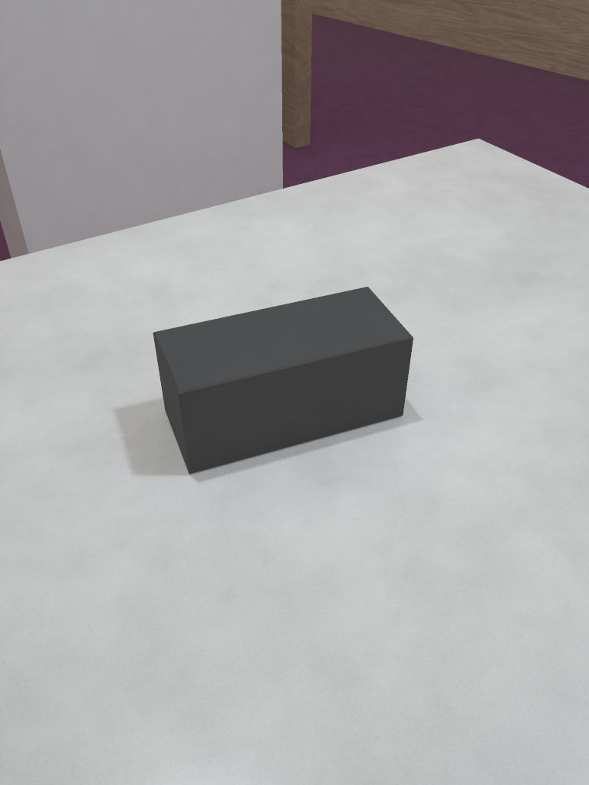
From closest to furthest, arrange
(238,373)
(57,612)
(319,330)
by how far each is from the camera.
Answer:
(57,612)
(238,373)
(319,330)

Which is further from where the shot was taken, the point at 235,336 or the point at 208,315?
the point at 208,315

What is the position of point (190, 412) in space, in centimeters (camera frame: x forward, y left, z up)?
(28.5, 4.2, -0.8)

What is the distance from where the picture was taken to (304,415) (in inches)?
12.23

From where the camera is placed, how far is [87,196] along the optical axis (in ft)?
4.281

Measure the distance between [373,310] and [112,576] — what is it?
0.160 m

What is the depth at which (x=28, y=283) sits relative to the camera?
429mm

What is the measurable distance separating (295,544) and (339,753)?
8.1 cm

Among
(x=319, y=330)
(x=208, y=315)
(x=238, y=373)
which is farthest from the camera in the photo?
(x=208, y=315)

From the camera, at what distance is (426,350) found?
0.377m

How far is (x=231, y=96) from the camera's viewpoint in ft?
4.410

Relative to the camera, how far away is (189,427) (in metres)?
0.290

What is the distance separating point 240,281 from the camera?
43.0cm

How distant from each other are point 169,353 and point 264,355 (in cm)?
4.0

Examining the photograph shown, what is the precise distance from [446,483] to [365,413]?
0.049 m

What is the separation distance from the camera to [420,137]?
2.340 meters

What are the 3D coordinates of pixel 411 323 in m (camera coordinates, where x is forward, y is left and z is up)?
(0.396, -0.066, 0.039)

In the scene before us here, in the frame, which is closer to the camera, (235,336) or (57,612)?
(57,612)

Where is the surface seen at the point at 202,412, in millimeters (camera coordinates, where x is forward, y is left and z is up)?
(287, 37, -8)

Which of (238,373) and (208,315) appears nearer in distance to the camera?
(238,373)

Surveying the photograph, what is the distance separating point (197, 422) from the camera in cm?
29.0

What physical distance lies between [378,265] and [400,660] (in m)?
0.268

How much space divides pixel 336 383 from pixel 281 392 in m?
0.025
